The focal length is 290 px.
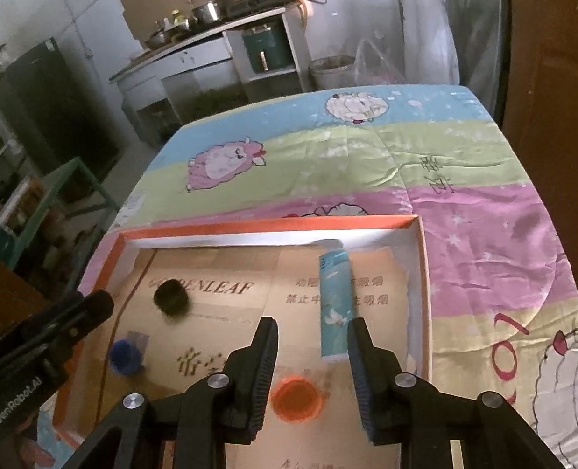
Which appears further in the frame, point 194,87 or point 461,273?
point 194,87

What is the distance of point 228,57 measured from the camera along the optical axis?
133.6 centimetres

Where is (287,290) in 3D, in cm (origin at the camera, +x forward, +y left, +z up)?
(21.1, 0.1, -4.1)

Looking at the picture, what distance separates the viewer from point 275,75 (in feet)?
4.756

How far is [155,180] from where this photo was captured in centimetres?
40.7

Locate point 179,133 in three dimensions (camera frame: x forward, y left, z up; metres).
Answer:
(0.509, 0.216, 0.198)

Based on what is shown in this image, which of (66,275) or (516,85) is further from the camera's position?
(66,275)

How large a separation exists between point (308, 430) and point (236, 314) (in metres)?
0.100

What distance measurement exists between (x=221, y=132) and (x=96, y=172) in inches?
97.43

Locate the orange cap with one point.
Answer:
(297, 398)

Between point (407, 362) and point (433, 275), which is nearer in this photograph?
point (407, 362)

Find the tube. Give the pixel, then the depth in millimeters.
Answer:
(335,305), 180 millimeters

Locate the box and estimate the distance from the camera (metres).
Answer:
(423, 286), 0.159 metres

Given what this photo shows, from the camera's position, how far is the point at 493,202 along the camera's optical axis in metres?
0.211

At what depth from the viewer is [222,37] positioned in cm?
122.2

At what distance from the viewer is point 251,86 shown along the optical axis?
151.2 cm

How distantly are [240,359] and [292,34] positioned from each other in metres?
1.570

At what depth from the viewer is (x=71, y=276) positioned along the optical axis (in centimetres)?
123.4

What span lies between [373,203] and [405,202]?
3.0cm

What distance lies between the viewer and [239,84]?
164.4 centimetres
